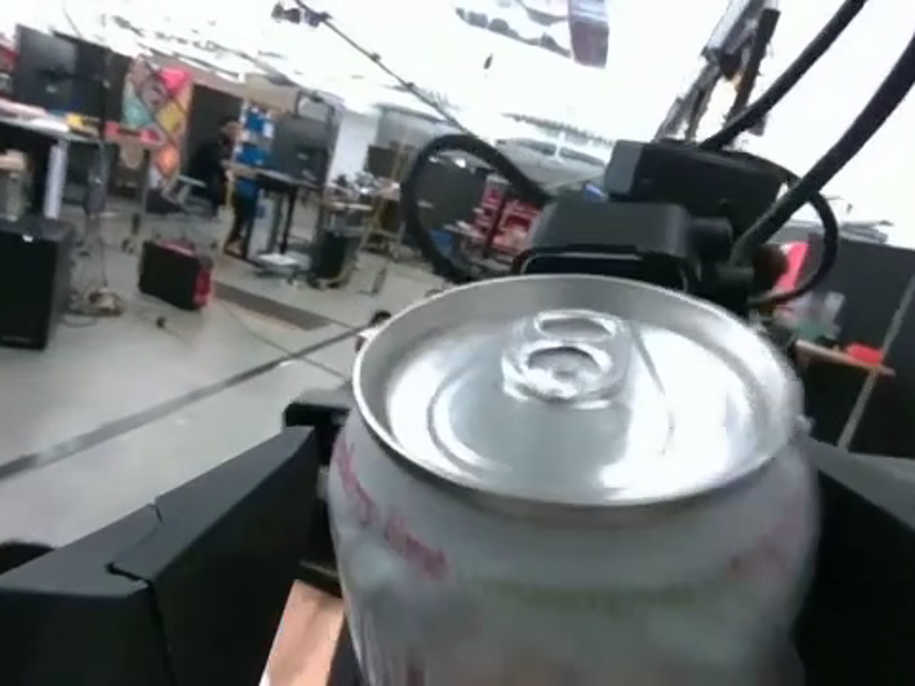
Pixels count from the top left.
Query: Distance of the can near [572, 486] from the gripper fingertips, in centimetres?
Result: 4.4
